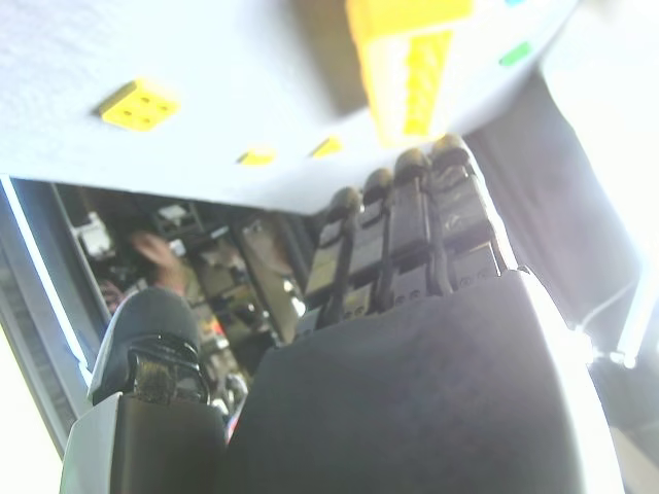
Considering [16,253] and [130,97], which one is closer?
[130,97]

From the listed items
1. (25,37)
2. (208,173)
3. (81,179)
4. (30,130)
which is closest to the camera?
(25,37)

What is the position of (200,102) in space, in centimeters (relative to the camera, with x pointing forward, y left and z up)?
(28.2, 12.7, 13.4)

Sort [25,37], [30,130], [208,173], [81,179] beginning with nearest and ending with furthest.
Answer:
1. [25,37]
2. [30,130]
3. [81,179]
4. [208,173]

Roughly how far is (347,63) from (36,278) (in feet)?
1.365

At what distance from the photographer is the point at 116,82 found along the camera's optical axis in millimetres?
225

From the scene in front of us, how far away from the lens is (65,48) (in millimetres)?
186

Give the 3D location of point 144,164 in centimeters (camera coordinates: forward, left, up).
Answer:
(32.2, 19.7, 9.4)

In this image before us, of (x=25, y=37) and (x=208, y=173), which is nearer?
(x=25, y=37)

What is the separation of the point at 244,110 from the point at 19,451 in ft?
1.350

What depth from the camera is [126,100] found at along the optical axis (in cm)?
23.5

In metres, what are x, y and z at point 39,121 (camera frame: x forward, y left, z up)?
(0.221, 0.209, 0.095)

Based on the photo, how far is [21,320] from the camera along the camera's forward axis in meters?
0.357

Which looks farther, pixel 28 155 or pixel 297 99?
pixel 297 99

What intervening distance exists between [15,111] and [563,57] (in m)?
0.744

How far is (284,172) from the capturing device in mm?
498

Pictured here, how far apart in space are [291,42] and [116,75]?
0.422 feet

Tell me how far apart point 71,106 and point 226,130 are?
0.131 meters

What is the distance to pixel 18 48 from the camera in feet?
0.568

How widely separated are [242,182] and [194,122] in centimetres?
16.1

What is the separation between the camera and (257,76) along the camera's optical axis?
287mm

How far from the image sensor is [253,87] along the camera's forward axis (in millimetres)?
298

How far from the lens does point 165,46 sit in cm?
21.8
